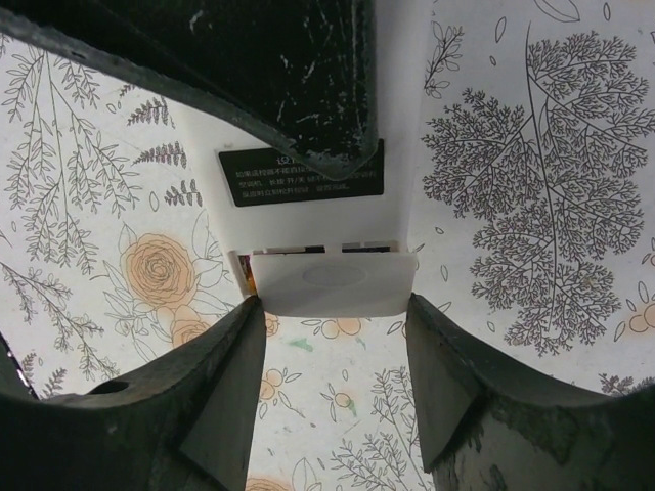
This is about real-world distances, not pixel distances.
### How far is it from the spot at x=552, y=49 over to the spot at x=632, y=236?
about 8 centimetres

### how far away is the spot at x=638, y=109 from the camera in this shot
about 16 centimetres

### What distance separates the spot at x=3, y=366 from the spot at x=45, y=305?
about 6 centimetres

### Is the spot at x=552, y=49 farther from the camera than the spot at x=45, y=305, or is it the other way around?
the spot at x=45, y=305

